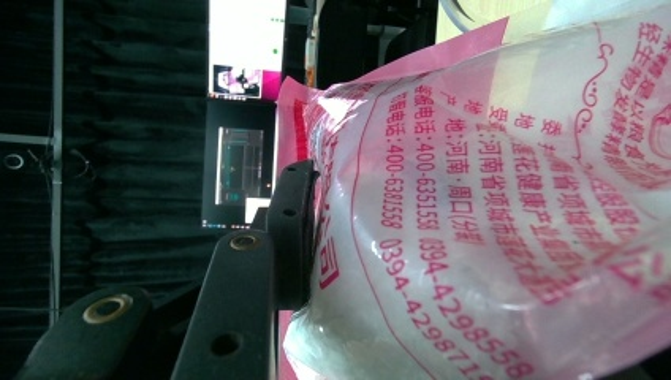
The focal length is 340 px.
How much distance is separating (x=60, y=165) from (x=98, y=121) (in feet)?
1.06

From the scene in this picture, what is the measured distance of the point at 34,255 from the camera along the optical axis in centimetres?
193.6

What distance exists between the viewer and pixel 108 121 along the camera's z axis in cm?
191.4

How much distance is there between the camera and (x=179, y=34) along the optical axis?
192.7cm

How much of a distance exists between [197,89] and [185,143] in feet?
1.03

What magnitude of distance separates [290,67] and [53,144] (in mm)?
1390

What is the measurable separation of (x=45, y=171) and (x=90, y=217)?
0.34 m

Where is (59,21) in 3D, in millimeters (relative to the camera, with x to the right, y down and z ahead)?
(-1482, -907, 1828)

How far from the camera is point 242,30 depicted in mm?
1682

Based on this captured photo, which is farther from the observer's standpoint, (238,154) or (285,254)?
(238,154)

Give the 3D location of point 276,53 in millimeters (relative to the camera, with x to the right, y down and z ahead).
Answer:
(-297, -686, 1711)

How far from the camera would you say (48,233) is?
1.93 meters

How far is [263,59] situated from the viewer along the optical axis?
1.71m

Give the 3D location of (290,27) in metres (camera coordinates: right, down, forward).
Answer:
(-0.233, -0.835, 1.757)

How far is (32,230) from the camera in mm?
1921

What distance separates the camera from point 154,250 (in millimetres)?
1990

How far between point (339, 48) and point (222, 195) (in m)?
0.90

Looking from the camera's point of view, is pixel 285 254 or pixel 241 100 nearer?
pixel 285 254

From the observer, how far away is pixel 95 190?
1936mm

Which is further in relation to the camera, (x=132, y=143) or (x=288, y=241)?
(x=132, y=143)

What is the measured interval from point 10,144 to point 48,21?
2.287 ft
